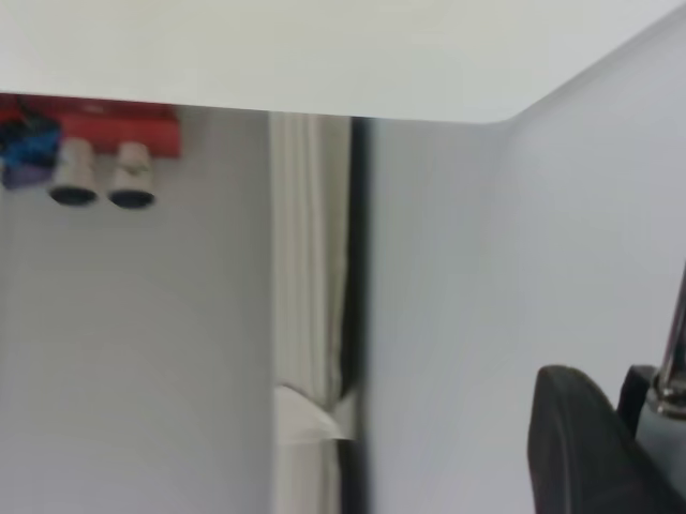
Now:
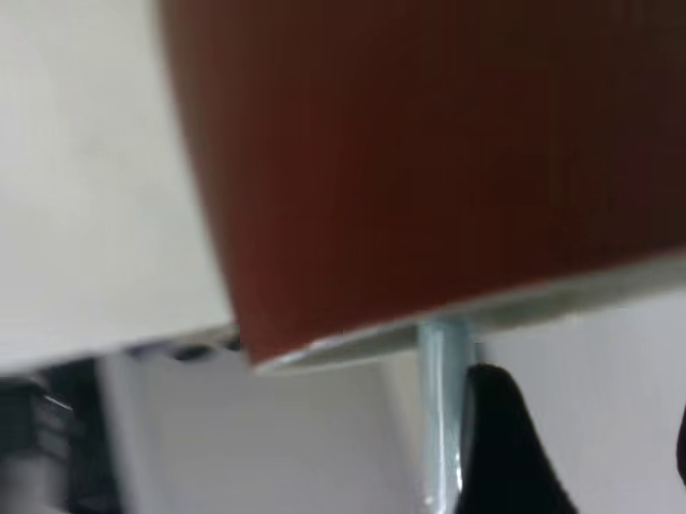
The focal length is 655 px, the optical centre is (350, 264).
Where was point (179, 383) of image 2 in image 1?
[53, 226]
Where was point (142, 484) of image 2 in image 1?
out of view
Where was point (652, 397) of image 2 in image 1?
[526, 267]
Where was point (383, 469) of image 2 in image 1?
[248, 354]
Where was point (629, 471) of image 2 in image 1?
[486, 345]
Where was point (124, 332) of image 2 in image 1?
[14, 61]
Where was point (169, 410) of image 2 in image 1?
[37, 251]
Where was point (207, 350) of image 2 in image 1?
[91, 199]
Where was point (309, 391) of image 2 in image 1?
[191, 264]
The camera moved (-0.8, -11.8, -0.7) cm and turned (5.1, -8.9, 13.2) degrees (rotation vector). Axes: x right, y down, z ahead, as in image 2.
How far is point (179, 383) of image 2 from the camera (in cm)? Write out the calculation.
In image 1: (53, 226)
Lens distortion: small
With the camera's turn undone = (53, 226) rotated by (-5.1, 8.9, -13.2) degrees = (173, 338)
Disparity in y = 338 − 383 = -45 px
Pixels from centre = 338 − 264 = 74 px
Depth = (focal length × move down − pixels from centre × move ahead) / disparity = (655 × (-11.8) − 74 × (-0.7)) / (-45) = (-7729 − (-51.8)) / (-45) = -7677.2 / (-45) = 170.6 cm
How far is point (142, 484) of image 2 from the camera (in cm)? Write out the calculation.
In image 1: out of view, so can't triangulate
Estimated depth ≈ 163.7 cm
